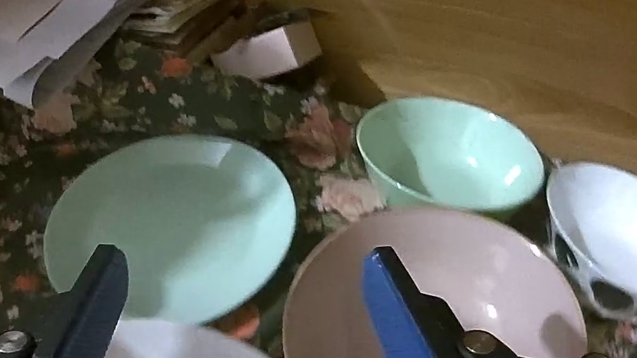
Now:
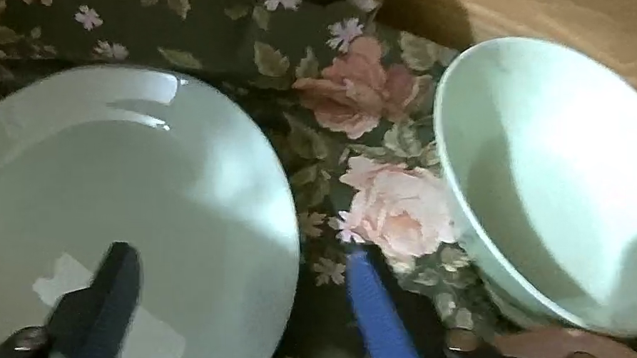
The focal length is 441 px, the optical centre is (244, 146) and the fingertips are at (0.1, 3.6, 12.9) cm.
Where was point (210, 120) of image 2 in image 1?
[241, 158]
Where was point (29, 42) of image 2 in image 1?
[136, 116]
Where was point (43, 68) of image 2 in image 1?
[131, 138]
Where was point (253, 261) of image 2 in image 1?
[270, 225]
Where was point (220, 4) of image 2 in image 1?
[246, 92]
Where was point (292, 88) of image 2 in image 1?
[284, 138]
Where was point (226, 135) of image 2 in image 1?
[252, 165]
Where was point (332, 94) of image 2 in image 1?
[306, 140]
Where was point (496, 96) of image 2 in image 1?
[400, 131]
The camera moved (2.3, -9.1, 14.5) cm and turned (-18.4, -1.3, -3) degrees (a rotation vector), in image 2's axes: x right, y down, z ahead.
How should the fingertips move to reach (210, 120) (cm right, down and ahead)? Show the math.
Same point in image 1: (241, 158)
Lens distortion: small
Without the rotation = (241, 158) rotated by (18.4, 1.3, 3) degrees = (254, 13)
Shift in y = 13 - 120 = -107 px
Pixels from centre = 13 - 146 = -133 px
Depth = (focal length · move down - pixels from centre · move ahead) / shift = (441 · (-9.1) - (-133) · 14.5) / (-107) = (-4013.1 - (-1928.5)) / (-107) = -2084.6 / (-107) = 19.5 cm
Right of the camera = (x - centre x) · depth / focal length = (210 - 244) · 19.5 / 441 = -1.5 cm
Down from the camera = (y - centre y) · depth / focal length = (120 - 146) · 19.5 / 441 = -1.1 cm
From the fingertips = (right, down, depth) - fingertips = (-1.5, -1.1, 19.5) - (0.1, 3.6, 12.9) = (-1.6, -4.7, 6.6) cm
Would the fingertips close on that exact spot? no
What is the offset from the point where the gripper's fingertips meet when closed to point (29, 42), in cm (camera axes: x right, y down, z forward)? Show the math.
Same point in image 1: (136, 116)
Lens distortion: too large to triangulate
Depth by eye ≈ 18.3 cm
Right of the camera ≈ -9.9 cm
Down from the camera ≈ -4.8 cm
From the fingertips = (right, down, depth) - fingertips = (-9.9, -4.8, 18.3) - (0.1, 3.6, 12.9) = (-10.0, -8.4, 5.4) cm
Would the fingertips close on that exact spot? no
